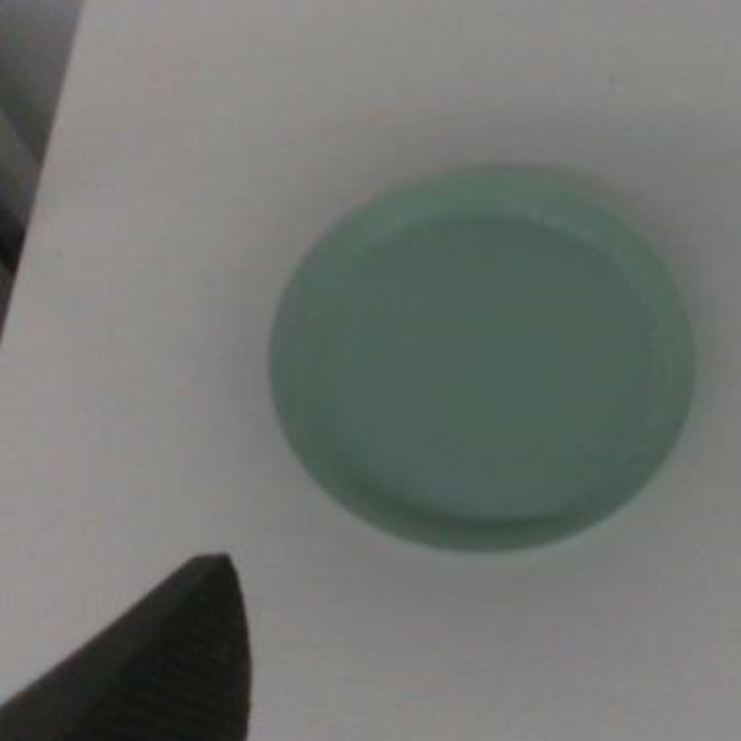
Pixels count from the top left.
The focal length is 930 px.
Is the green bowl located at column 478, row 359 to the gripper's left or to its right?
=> Left.
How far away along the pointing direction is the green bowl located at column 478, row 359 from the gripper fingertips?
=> 29.0 cm.
